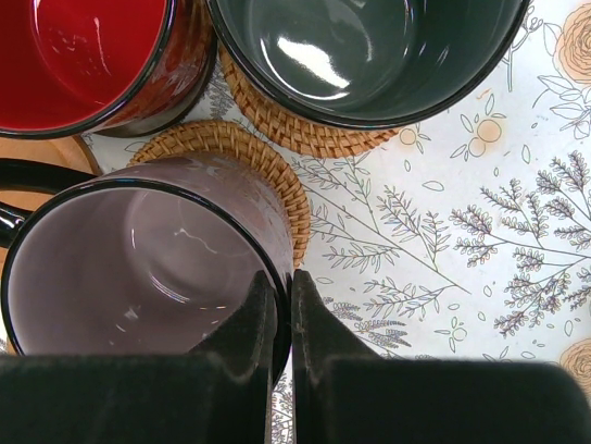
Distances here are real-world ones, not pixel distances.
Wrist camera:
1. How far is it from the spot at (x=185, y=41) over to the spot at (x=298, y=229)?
Roughly 10.9 cm in a straight line.
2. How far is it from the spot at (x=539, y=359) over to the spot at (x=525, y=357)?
Roughly 0.9 cm in a straight line.
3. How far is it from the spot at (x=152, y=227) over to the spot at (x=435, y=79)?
Roughly 12.4 cm in a straight line.
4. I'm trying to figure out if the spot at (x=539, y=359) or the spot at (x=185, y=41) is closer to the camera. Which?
The spot at (x=185, y=41) sits closer.
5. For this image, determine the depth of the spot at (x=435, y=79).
I'd say 14.2 cm.
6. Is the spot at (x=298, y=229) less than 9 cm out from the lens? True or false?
False.
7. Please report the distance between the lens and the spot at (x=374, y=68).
20.0 cm from the camera.
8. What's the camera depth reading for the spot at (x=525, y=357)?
Approximately 24.9 cm.
